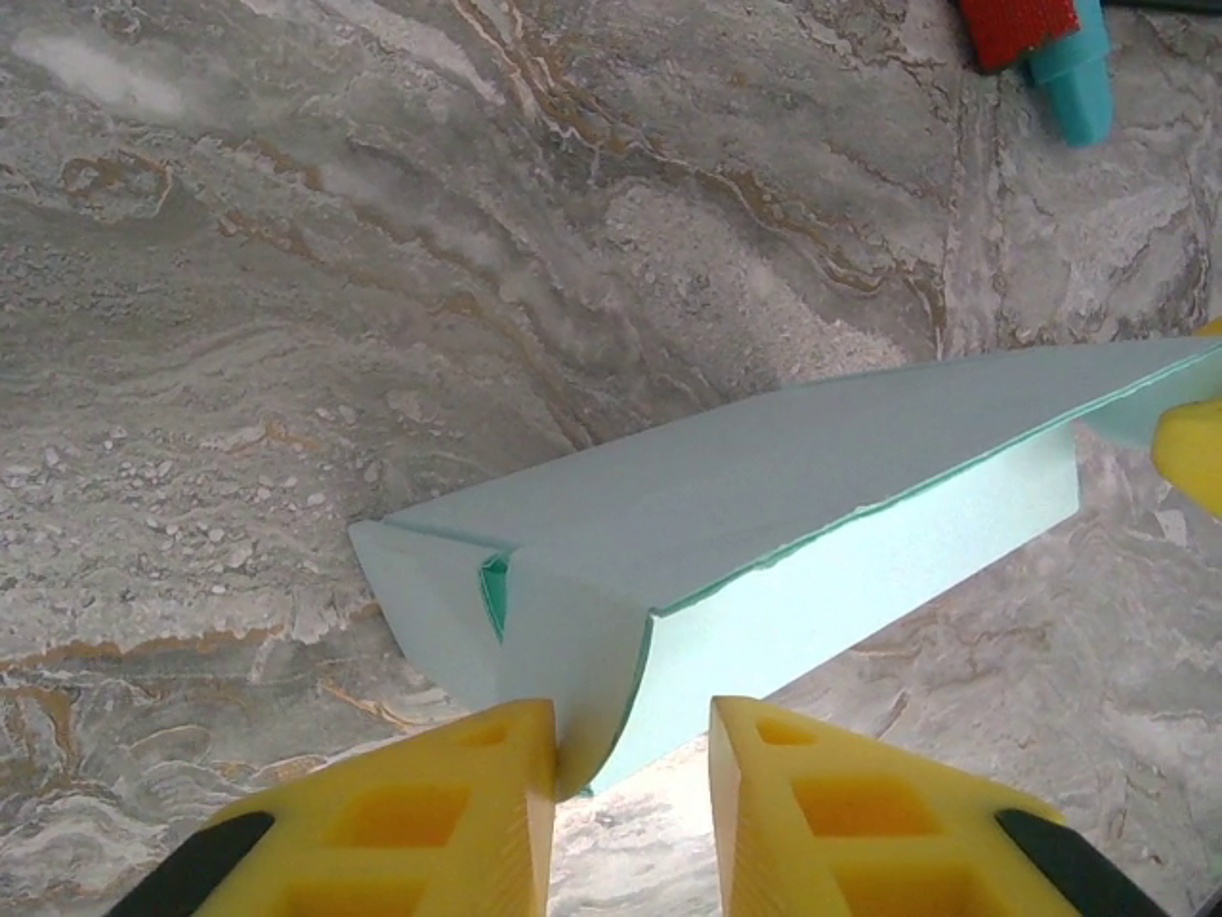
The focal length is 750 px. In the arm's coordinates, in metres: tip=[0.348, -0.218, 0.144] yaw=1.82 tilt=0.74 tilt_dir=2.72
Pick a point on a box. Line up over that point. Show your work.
Box: pixel (766, 497)
Spot straight below the gripper: (630, 741)
Gap right in the picture ≈ 0.031 m
Gap up in the picture ≈ 0.031 m
Picture right, in the arm's axes = (cos(yaw), sin(yaw)) = (cos(1.82), sin(1.82)) = (-0.247, 0.969)
Picture up, in the arm's axes = (-sin(yaw), cos(yaw)) = (-0.969, -0.247)
Move = gap right × picture right + gap up × picture up = 0.031 × (-0.247, 0.969) + 0.031 × (-0.969, -0.247) = (-0.038, 0.022) m
Target = tip + move = (0.348, -0.218) + (-0.038, 0.022) = (0.310, -0.196) m
Length of the move = √((-0.038)² + 0.022²) = 0.044 m
Lined up before moving (within 0.02 m)? 0.044 ≥ 0.02, so no
